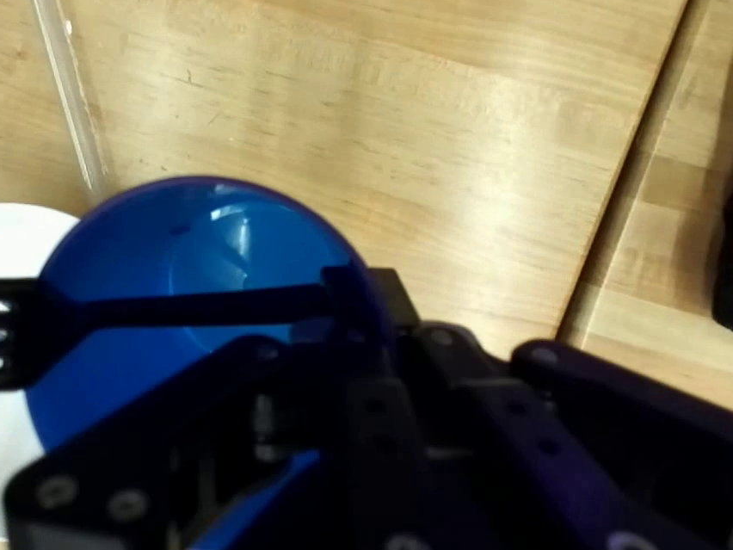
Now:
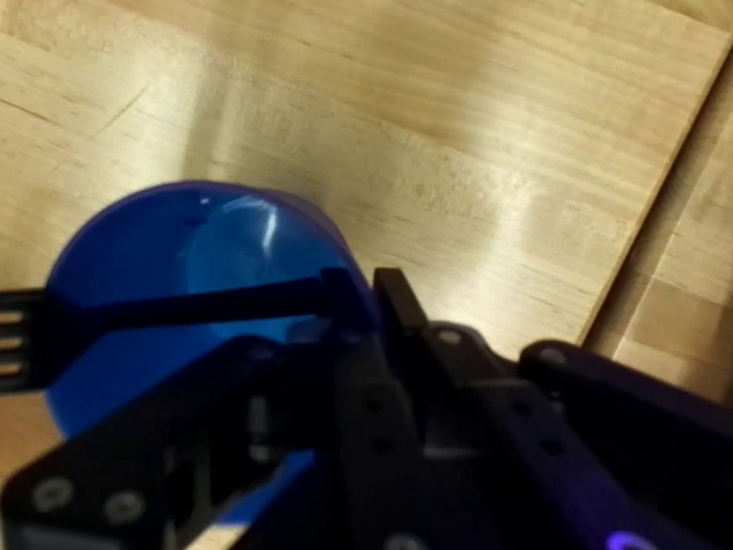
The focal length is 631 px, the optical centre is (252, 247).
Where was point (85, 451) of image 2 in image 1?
on the gripper
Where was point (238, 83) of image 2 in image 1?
[340, 45]
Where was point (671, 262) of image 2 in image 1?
[665, 141]
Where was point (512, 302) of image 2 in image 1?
[552, 182]
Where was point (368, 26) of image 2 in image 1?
out of view
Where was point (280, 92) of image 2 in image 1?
[371, 48]
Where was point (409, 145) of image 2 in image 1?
[468, 76]
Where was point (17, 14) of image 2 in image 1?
[174, 12]
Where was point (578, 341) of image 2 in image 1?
[602, 205]
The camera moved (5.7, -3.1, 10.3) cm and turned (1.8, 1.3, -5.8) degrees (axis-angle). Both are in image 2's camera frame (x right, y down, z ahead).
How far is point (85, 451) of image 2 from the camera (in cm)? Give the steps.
In image 1: it moves with the camera, so can't triangulate
Depth by eye ≈ 9.3 cm
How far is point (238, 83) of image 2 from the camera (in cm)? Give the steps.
In image 1: (340, 45)
Lens distortion: small
Without the rotation = (340, 45) rotated by (-1.8, -1.3, 5.8) degrees = (343, 76)
Disparity in x = 343 - 238 = 105 px
Pixels from centre = 343 - 252 = 91 px
Depth = (focal length × move right - pixels from centre × move ahead) / disparity = (631 × 5.7 - 91 × 10.3) / 105 = (3596.7 - 937.3) / 105 = 2659.4 / 105 = 25.3 cm
